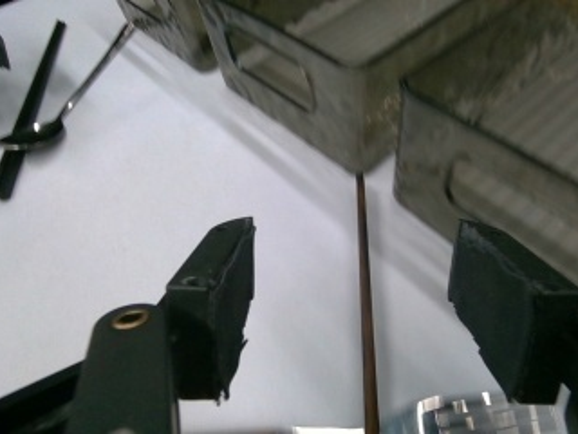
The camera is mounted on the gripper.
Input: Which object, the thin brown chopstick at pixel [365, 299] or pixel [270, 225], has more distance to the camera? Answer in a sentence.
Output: For the thin brown chopstick at pixel [365, 299] versus pixel [270, 225], the deeper object is pixel [270, 225].
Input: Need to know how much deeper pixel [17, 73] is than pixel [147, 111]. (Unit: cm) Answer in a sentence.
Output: The camera's distance to pixel [17, 73] is greater than its distance to pixel [147, 111] by 6.9 centimeters.
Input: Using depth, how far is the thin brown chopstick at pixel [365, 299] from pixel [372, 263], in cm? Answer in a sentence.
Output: The real-world distance between the thin brown chopstick at pixel [365, 299] and pixel [372, 263] is approximately 2.1 centimeters.
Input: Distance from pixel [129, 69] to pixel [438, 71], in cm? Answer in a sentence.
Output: Taking depth into account, pixel [438, 71] and pixel [129, 69] are 27.9 centimeters apart.
